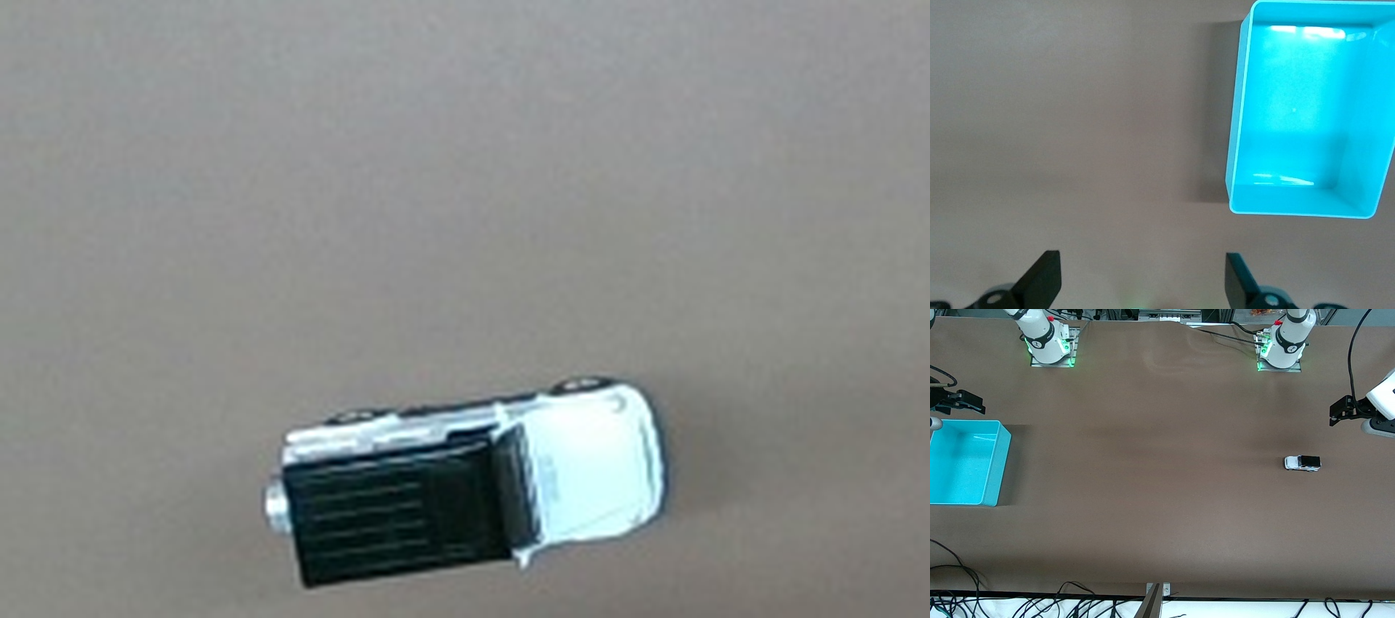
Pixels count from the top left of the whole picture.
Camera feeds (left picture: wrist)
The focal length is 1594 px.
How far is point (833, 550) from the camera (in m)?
0.57
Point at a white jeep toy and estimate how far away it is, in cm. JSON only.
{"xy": [472, 485], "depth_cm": 51.9}
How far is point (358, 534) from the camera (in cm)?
52.0
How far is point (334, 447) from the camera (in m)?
0.53
